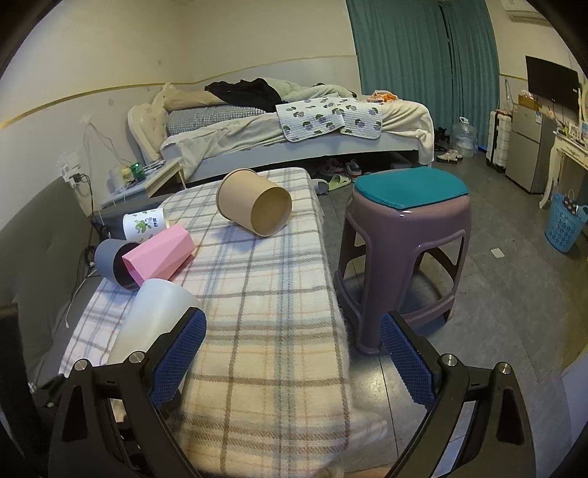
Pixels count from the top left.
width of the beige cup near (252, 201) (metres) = 0.073
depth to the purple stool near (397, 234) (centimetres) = 43.1
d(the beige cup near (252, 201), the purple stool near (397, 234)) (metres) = 0.305
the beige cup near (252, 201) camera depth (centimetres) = 28.1
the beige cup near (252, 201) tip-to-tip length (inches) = 4.5
